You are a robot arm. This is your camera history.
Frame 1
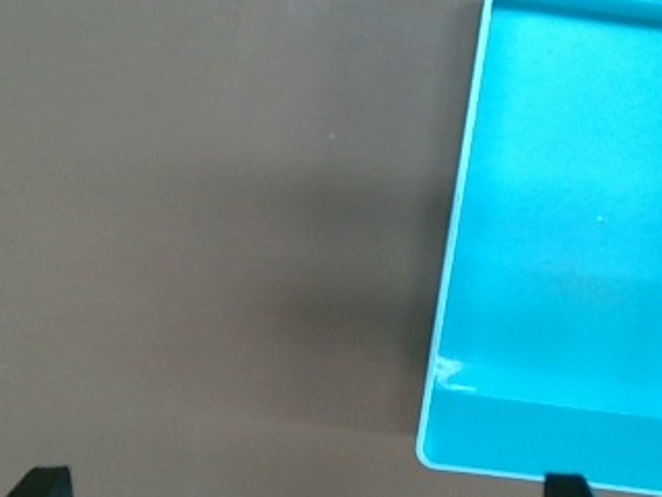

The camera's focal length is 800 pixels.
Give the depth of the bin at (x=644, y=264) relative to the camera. 58.9 cm
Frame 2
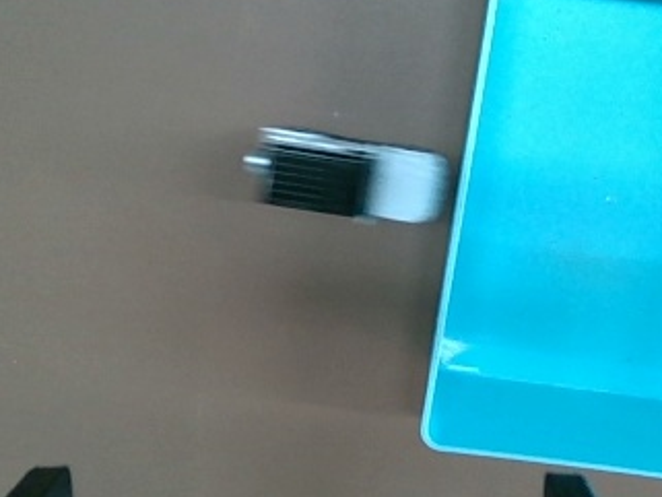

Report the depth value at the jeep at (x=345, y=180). 53.3 cm
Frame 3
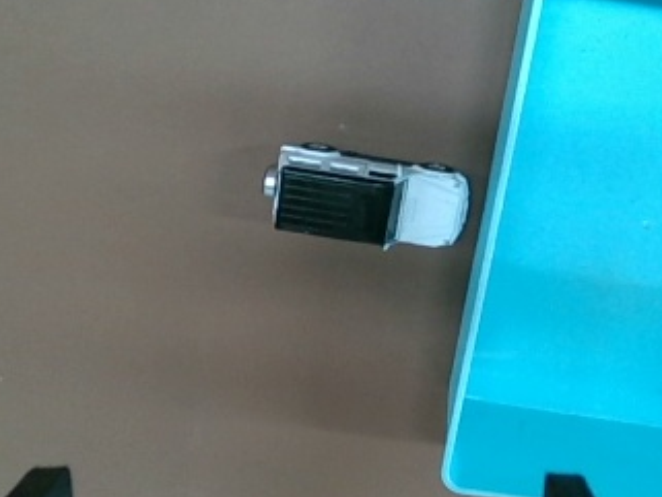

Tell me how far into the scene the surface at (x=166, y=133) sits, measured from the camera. 53.8 cm
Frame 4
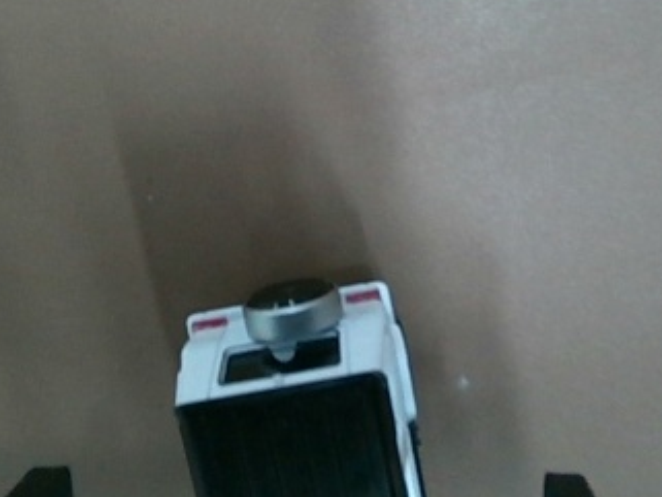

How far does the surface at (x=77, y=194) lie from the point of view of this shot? 20.0 cm
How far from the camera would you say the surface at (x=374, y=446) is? 16.0 cm
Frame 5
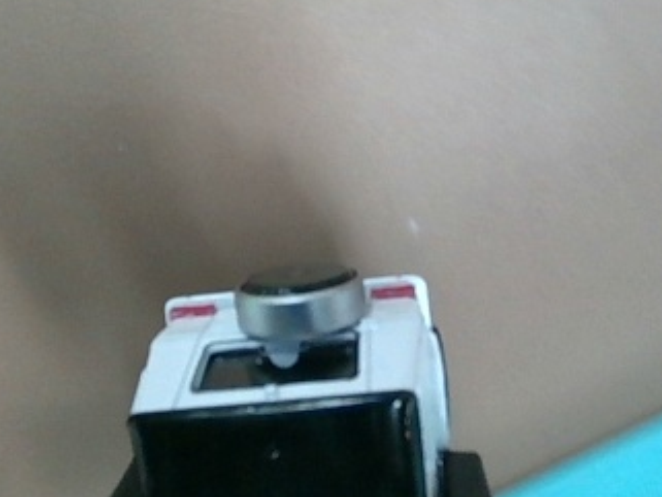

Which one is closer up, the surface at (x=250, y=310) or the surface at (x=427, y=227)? the surface at (x=250, y=310)
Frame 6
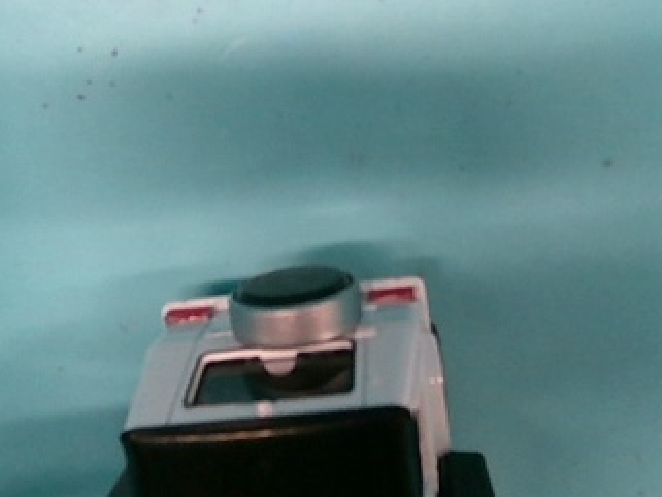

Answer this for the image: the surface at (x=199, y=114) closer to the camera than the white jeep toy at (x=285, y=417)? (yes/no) no
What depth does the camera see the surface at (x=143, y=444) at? 12.2 cm
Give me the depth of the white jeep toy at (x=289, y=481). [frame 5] 12.0 cm
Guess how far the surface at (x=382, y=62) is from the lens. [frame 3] 51.1 cm
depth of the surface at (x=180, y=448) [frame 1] 65.8 cm
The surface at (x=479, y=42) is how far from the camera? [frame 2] 54.8 cm
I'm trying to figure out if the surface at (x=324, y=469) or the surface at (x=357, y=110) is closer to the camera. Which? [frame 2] the surface at (x=357, y=110)
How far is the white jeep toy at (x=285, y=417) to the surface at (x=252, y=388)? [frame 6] 1.1 cm
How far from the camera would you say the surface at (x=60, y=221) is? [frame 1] 61.3 cm
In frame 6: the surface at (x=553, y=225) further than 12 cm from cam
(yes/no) yes
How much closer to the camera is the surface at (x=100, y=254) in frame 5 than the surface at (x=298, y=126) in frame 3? 27.6 cm
